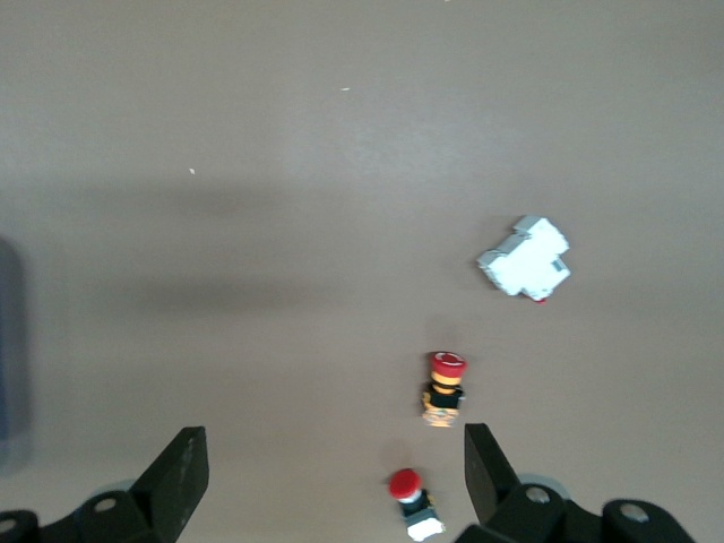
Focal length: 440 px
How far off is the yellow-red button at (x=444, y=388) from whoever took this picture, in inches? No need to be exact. 19 inches.
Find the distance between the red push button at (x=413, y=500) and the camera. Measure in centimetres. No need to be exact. 50 centimetres.
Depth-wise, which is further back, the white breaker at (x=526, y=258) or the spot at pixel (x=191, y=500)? The white breaker at (x=526, y=258).
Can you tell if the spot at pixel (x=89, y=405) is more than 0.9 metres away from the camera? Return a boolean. False
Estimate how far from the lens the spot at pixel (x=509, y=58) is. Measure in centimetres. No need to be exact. 43 centimetres.
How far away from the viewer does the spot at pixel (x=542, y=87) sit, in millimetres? 439 millimetres.
